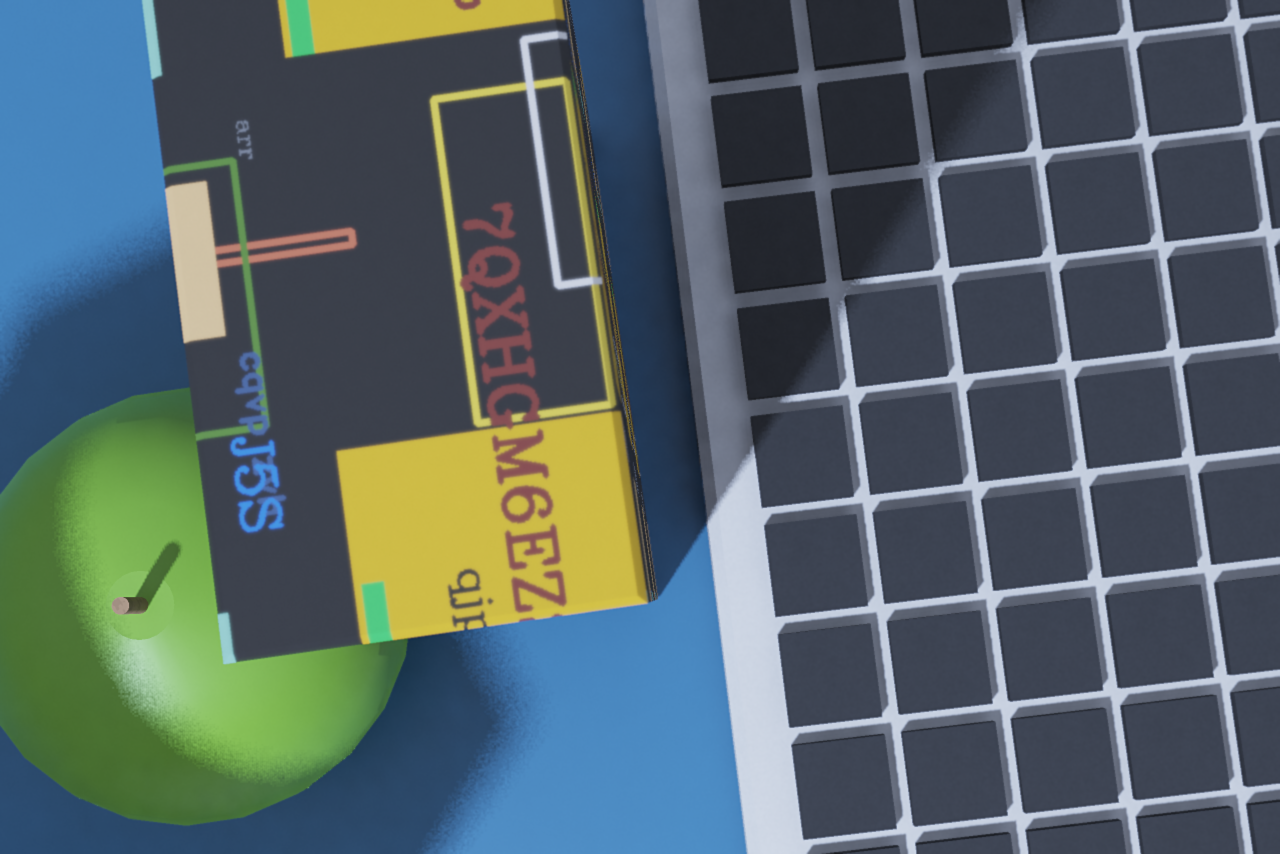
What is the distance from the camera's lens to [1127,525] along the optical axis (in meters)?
0.331

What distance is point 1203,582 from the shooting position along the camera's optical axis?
33.3 centimetres

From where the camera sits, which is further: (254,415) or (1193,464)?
(1193,464)

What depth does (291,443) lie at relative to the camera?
0.573 ft

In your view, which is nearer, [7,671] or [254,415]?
[254,415]

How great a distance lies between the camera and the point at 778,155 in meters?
0.338

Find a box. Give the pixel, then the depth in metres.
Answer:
[395,318], 0.176 metres

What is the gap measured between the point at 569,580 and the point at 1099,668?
0.589 feet

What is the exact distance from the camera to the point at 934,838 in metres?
0.330

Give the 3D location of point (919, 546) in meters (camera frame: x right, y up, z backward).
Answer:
(0.048, -0.021, -0.331)

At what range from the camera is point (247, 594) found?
17.4cm

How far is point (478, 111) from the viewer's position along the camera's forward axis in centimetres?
17.7

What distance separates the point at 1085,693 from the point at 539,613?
182 millimetres

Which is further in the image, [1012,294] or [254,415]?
[1012,294]

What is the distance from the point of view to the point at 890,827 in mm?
327

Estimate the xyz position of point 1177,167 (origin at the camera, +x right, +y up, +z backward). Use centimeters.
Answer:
(9.4, 4.5, -33.6)

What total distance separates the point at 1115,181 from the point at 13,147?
20.1 centimetres
